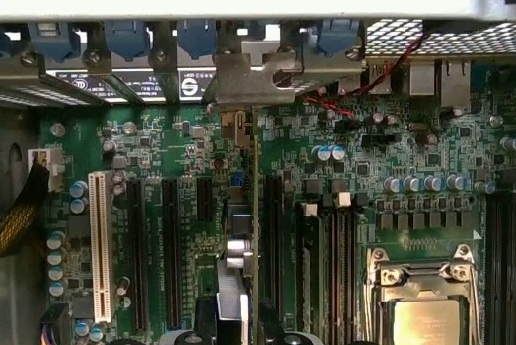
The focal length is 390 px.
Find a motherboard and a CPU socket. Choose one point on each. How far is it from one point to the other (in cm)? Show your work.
Motherboard: at (376, 186), depth ≈ 23.9 cm
CPU socket: at (422, 314), depth ≈ 23.7 cm
Gap across the image ≈ 8.4 cm
Depth gap = 23.9 - 23.7 = 0.2 cm
Total distance = sqrt(gap across the image^2 + depth gap^2) = sqrt(8.4^2 + 0.2^2) = 8.4 cm
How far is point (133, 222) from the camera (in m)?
0.227
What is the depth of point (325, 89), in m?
0.220
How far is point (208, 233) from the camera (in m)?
0.235
